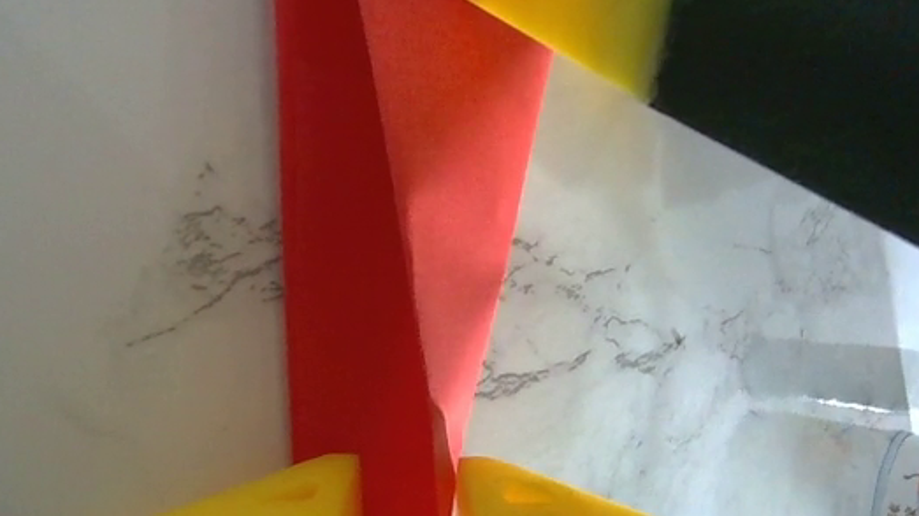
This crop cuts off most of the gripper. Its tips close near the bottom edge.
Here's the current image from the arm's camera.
From the wrist camera view, how far is the red paper seen at (412, 95) from the fingertips?
a. 5.6 centimetres
b. 3.6 centimetres
c. 2.3 centimetres
d. 1.5 centimetres
Answer:
a. 5.6 centimetres
